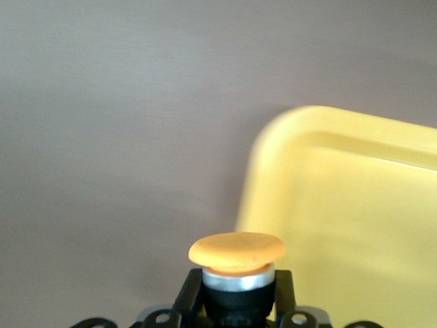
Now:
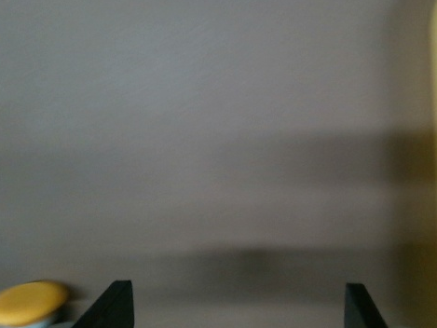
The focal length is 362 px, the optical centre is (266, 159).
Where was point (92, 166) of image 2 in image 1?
out of view
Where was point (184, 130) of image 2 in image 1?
[58, 162]
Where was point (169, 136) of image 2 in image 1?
[44, 162]
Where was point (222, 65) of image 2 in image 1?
[104, 121]
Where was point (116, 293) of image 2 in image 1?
on the gripper
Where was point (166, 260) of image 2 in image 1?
[9, 261]
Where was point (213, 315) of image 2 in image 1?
[34, 320]
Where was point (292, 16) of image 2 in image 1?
[169, 103]
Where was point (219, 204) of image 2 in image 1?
[67, 230]
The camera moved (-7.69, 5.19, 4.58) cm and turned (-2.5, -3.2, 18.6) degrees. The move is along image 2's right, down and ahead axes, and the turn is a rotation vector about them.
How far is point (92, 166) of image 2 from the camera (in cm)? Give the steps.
In image 1: out of view, so can't triangulate
Depth ~ 22.2 cm
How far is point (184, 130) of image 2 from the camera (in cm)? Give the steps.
In image 1: (58, 162)
Lens distortion: small
Corrected for the turn = (58, 162) rotated by (2.5, 3.2, -18.6) degrees = (93, 208)
Disparity in x = 93 - 184 = -91 px
Pixels from centre = 93 - 266 = -173 px
Depth = (focal length * move right - pixels from centre * move ahead) / disparity = (362 * (-7.69) - (-173) * 4.58) / (-91) = (-2783.78 - (-792.34)) / (-91) = -1991.44 / (-91) = 21.9 cm
